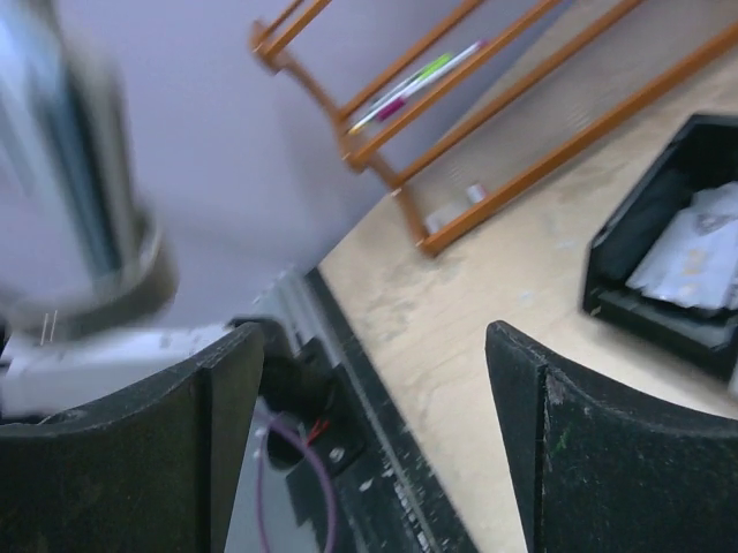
end effector tip to the black bin at pixel column 698, row 160 distance:
14.7in.
